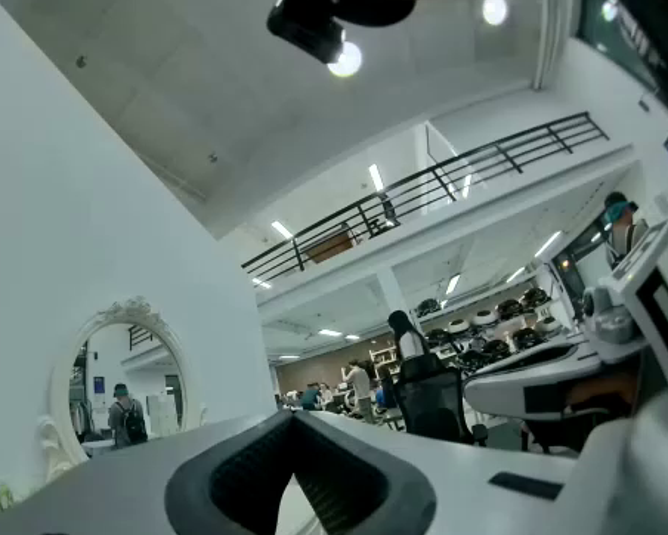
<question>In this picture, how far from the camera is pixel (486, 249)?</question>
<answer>That's 11.8 feet.</answer>
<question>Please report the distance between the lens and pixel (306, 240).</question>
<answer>About 13.0 feet.</answer>
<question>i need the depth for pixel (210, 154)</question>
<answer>I'd say 13.1 feet.</answer>
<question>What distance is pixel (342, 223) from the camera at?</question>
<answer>12.6 feet.</answer>
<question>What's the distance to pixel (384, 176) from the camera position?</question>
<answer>I'd estimate 17.4 feet.</answer>
